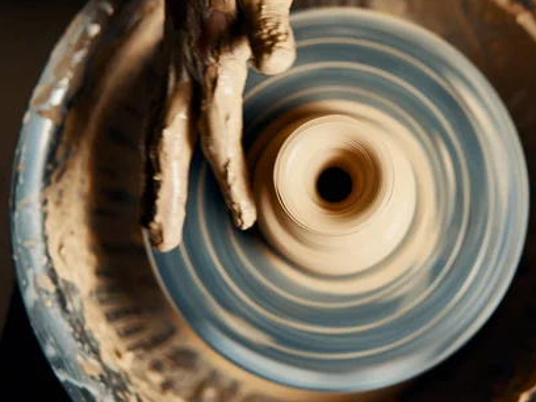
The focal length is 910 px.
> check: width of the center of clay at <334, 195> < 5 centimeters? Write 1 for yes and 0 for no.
0
